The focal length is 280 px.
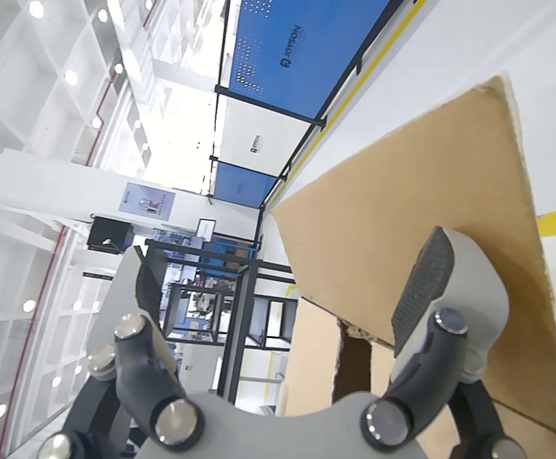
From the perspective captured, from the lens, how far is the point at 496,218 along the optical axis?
91 mm

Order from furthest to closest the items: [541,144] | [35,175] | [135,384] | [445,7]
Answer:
1. [35,175]
2. [445,7]
3. [541,144]
4. [135,384]

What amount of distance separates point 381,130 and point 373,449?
1.968m

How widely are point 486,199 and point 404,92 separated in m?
1.852

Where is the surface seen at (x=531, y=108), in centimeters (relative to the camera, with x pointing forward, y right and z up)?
(82.8, 82.9, 39.1)

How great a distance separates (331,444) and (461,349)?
0.039 metres

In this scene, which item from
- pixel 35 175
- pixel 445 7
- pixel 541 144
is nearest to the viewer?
pixel 541 144

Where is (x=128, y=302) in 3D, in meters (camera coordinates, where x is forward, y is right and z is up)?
(0.091, -0.047, -0.023)

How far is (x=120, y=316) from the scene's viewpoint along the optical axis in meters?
0.088

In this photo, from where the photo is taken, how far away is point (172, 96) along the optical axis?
533.3 cm

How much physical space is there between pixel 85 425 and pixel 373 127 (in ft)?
6.895

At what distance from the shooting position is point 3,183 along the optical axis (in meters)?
3.157

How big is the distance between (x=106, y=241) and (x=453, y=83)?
3833 mm

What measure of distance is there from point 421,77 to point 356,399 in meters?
1.845

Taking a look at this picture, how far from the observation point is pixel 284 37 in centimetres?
207.9

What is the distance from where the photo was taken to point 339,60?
7.343ft

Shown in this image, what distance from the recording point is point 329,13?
185.6cm

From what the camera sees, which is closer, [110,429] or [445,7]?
[110,429]

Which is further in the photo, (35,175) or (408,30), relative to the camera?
(35,175)

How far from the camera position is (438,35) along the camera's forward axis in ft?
4.560

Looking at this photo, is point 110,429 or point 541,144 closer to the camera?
point 110,429

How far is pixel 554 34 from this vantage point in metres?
0.772

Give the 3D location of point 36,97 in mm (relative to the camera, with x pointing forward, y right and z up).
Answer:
(3584, -3174, 1708)
